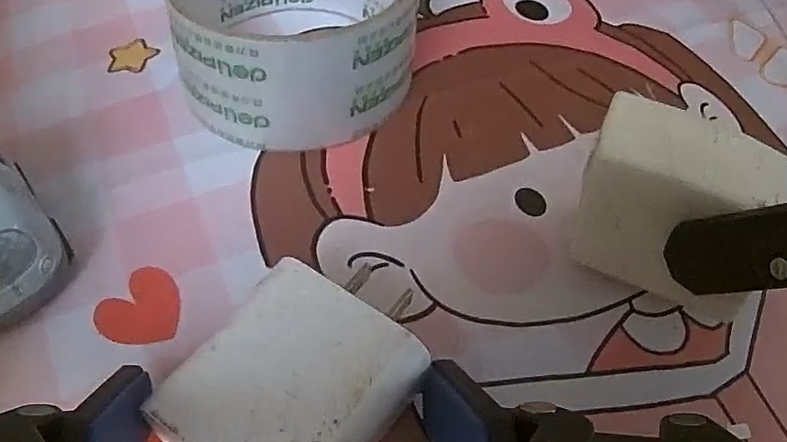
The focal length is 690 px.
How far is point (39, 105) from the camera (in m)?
0.237
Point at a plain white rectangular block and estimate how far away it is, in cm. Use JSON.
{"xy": [277, 409], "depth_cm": 13.2}
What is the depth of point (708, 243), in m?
0.138
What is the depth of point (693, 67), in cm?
23.7
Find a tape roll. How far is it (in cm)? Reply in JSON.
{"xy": [292, 11], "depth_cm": 26.3}
